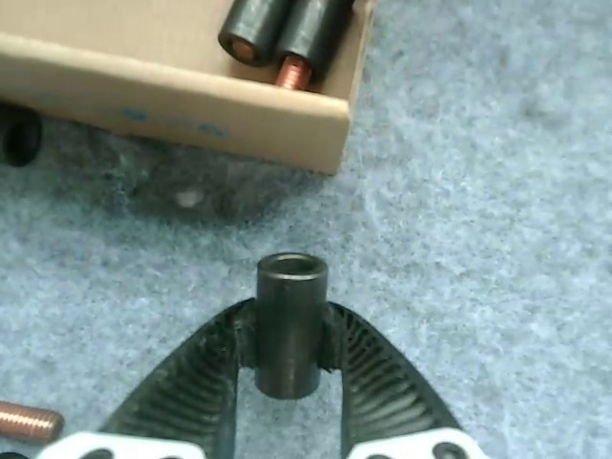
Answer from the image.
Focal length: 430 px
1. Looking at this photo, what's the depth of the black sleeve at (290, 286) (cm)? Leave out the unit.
10.4
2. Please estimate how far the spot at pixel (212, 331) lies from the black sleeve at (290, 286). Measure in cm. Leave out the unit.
2.2
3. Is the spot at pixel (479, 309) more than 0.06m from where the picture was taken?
yep
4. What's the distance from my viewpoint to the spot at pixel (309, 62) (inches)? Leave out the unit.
5.3
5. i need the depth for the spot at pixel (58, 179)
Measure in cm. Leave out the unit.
14.7
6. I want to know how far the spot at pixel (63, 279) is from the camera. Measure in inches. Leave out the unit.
5.6
